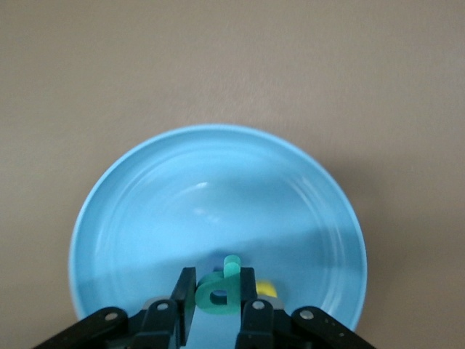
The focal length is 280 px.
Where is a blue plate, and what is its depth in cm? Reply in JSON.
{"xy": [204, 193], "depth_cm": 19.8}
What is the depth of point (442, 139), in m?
0.194
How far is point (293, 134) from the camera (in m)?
0.198
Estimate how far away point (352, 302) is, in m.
0.186
